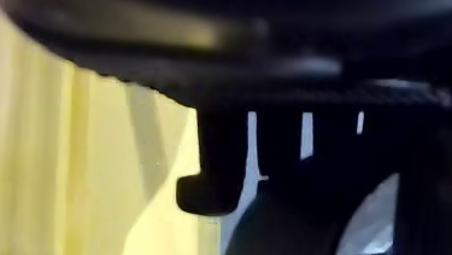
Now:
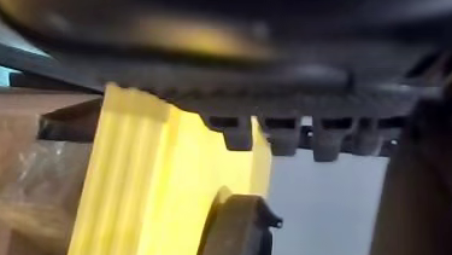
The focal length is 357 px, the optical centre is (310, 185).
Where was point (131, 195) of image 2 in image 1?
[34, 181]
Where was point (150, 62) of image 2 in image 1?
on the gripper
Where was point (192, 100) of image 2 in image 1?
on the gripper
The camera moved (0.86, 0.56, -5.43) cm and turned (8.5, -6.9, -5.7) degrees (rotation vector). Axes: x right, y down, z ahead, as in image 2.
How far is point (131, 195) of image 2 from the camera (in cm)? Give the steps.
In image 1: (34, 181)
Lens distortion: small
Corrected for the turn = (34, 181) rotated by (-8.5, 6.9, 5.7) degrees = (95, 209)
Disparity in x = 95 - 131 = -36 px
Pixels from centre = 95 - 310 = -215 px
Depth = (focal length * move right - pixels from centre * move ahead) / disparity = (357 * 0.86 - (-215) * (-5.43)) / (-36) = (307.02 - 1167.45) / (-36) = -860.43 / (-36) = 23.9 cm
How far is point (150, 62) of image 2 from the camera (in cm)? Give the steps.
In image 1: it moves with the camera, so can't triangulate
Depth ~ 5.1 cm
